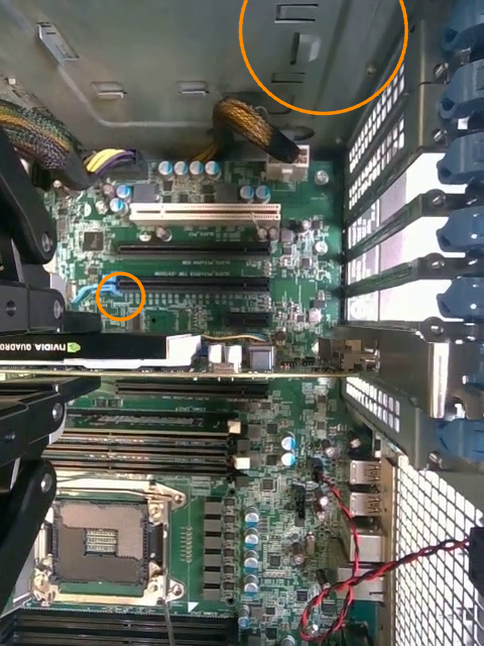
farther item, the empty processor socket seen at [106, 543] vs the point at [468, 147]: The empty processor socket seen at [106, 543]
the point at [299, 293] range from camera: 23.6 centimeters
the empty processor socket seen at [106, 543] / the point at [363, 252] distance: 22.5 centimeters
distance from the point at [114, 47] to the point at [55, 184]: 10.4 centimeters
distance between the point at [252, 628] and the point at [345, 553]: 8.0 centimeters
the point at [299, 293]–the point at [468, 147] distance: 13.2 centimeters
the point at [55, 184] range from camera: 23.3 centimeters
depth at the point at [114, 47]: 15.2 centimeters
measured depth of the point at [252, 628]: 23.8 centimeters
